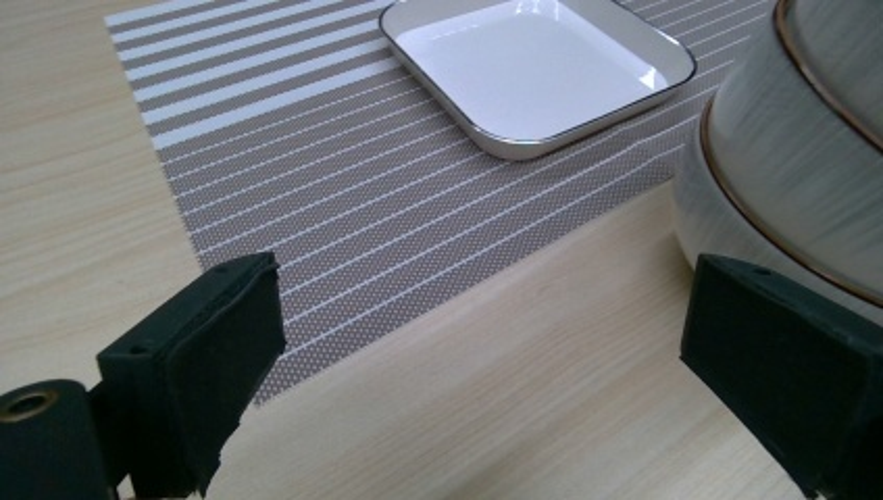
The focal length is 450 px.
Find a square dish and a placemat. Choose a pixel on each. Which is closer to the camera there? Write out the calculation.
Square dish: at (538, 67), depth ≈ 28.0 cm
Placemat: at (325, 171), depth ≈ 22.8 cm
Compare the depths: 22.8 < 28.0
Closer to the camera: placemat
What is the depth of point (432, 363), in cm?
17.4
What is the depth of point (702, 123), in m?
0.164
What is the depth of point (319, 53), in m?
0.285
